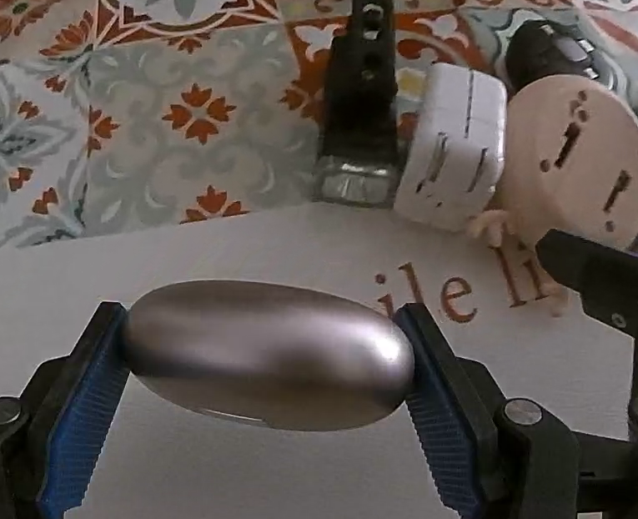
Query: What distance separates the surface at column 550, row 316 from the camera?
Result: Around 17.5 cm.
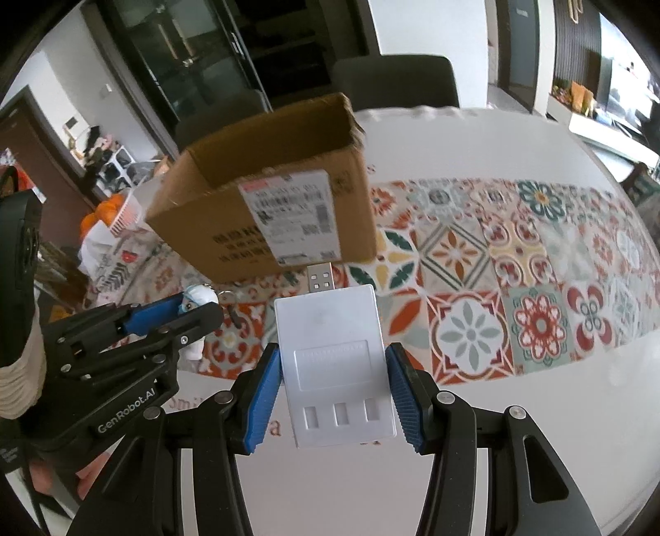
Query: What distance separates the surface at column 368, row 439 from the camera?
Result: Around 10.0 cm.
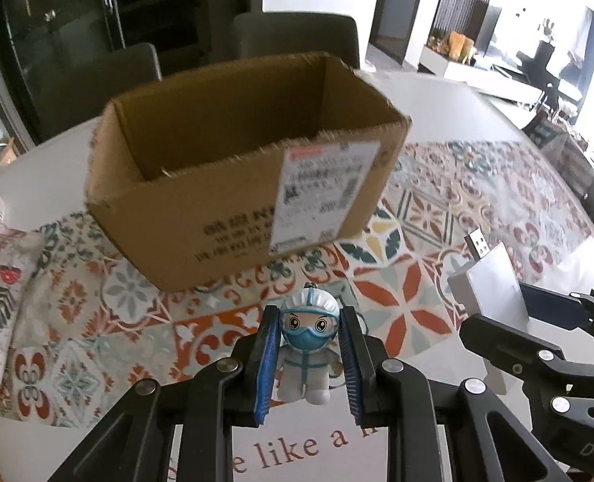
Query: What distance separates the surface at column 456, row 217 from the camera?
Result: Around 33.3 cm.
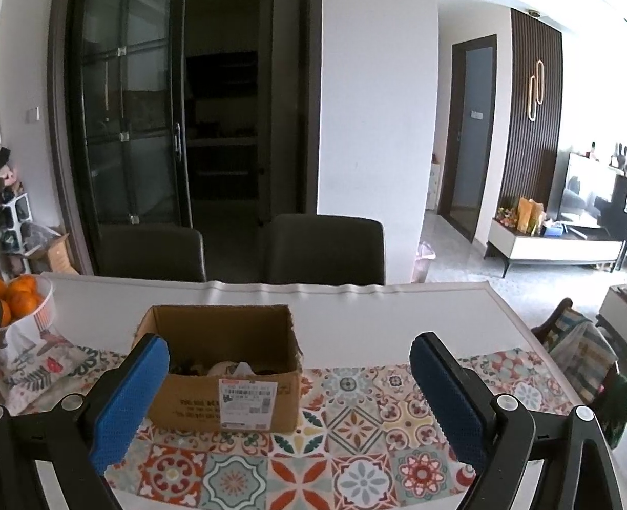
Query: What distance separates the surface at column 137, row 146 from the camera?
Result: Around 150.1 cm.
